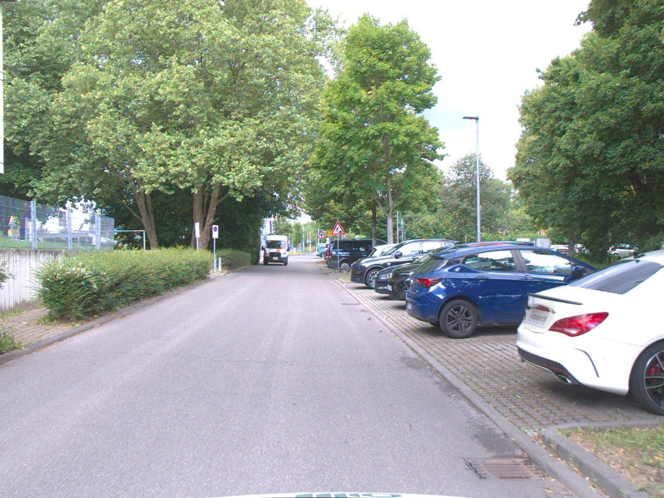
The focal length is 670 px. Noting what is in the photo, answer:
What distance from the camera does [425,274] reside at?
1164 cm

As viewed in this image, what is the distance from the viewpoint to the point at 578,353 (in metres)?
6.17

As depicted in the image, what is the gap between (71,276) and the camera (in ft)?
40.0

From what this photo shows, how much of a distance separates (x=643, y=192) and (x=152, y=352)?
25847mm

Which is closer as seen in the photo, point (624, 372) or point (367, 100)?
point (624, 372)

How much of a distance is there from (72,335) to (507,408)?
7.75m

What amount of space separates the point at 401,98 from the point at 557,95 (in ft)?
25.5

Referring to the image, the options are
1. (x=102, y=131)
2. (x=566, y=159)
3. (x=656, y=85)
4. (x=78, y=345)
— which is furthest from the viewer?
(x=102, y=131)

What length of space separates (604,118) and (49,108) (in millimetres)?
31635

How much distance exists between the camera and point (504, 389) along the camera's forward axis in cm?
735

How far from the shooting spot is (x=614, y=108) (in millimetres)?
23633

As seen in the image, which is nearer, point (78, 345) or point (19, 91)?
point (78, 345)

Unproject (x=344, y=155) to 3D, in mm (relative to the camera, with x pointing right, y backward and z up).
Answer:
(534, -28622, 3823)

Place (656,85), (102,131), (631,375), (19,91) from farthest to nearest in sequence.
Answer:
1. (19,91)
2. (102,131)
3. (656,85)
4. (631,375)

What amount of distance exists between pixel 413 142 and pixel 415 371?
64.6 ft

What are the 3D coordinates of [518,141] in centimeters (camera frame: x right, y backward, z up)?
(1631, -5910, 896)

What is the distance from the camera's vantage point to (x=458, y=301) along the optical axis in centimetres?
1114

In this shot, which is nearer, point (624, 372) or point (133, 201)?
point (624, 372)

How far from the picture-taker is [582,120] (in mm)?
29414

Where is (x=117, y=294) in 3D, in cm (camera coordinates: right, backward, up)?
(-460, -1423, -93)

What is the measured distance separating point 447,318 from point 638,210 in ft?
69.2

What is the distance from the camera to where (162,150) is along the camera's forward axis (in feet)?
117

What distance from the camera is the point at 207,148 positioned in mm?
35205
